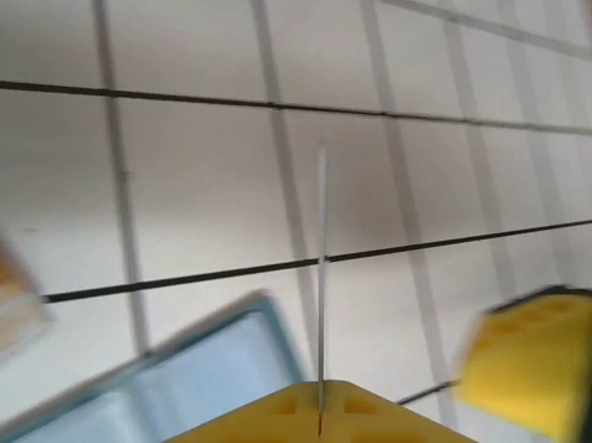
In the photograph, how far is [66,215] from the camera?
0.23 metres

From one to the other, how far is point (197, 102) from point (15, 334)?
0.15m

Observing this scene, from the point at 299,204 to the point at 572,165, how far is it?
35.6 centimetres

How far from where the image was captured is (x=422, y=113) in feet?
1.27

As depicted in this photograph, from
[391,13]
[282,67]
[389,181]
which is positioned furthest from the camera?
[391,13]

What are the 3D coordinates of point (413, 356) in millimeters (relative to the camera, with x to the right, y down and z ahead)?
(80, 92, 330)

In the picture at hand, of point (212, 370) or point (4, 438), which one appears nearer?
point (4, 438)

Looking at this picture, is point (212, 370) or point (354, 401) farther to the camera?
point (212, 370)

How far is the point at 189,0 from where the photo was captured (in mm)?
289

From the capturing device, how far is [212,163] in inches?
10.91

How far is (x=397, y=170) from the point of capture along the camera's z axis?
1.171 ft

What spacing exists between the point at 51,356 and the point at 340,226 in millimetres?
179

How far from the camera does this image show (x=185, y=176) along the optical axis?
267 millimetres

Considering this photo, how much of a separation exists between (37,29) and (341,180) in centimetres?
18.9

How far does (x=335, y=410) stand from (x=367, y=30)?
13.52 inches

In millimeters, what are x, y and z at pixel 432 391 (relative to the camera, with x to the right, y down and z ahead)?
(95, 118, 334)

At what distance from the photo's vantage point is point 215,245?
0.27 metres

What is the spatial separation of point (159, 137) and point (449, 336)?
242 mm

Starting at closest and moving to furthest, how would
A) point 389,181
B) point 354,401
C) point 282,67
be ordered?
point 354,401, point 282,67, point 389,181

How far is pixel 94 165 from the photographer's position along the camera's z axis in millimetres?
242

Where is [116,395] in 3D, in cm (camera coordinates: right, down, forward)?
(-8.2, 8.0, 22.6)

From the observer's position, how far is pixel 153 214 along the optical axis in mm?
253
